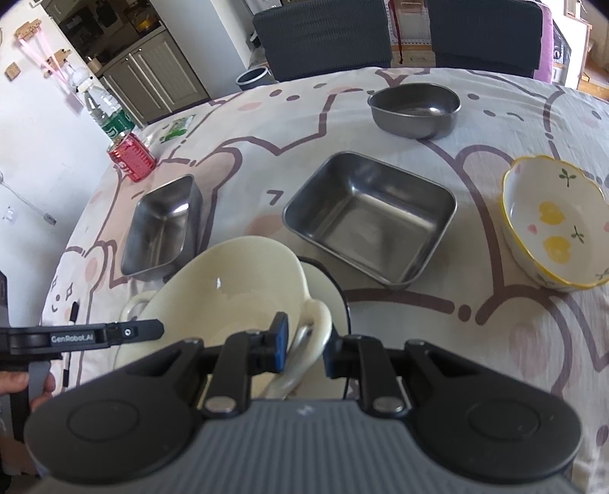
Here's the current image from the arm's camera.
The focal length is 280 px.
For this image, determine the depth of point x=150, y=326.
about 0.189 meters
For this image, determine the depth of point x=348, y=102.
about 0.392 meters
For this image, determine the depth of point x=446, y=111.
about 0.306 meters
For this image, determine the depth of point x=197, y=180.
about 0.410 meters
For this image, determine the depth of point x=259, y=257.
about 0.188 meters
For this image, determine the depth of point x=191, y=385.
about 0.069 meters
